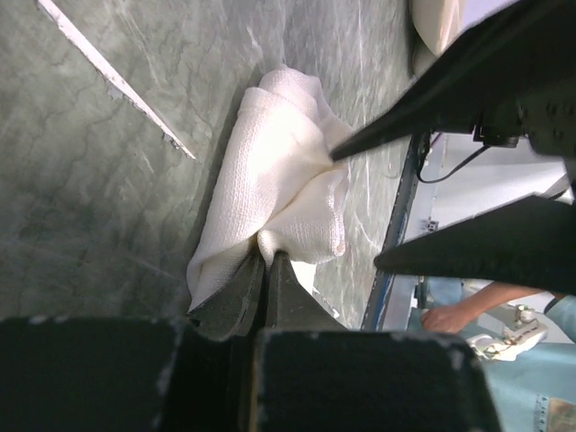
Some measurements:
the spot at column 209, row 170 distance to camera = 4.8 inches
the spot at column 268, row 214 camera distance = 5.3 inches
less depth (the spot at column 356, row 106 vs the spot at column 339, row 131) = the spot at column 339, row 131
Distance (the spot at column 79, row 255, the spot at column 372, row 97) = 10.1 inches
measured depth of the spot at column 441, row 258 = 5.2 inches
